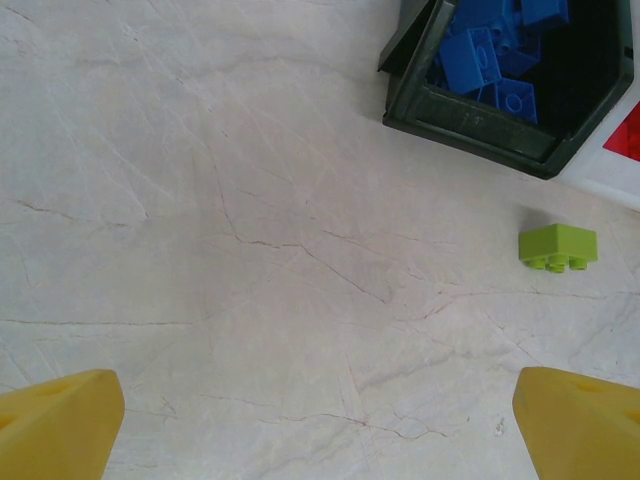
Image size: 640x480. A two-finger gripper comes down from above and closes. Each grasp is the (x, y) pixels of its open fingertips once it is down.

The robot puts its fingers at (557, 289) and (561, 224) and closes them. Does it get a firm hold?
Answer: Yes

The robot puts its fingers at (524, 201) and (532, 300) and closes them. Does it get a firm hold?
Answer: Yes

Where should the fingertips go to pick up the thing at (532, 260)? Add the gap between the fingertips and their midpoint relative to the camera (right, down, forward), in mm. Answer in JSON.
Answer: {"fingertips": [[544, 219], [545, 287]], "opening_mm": 47, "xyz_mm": [155, 8, 261]}

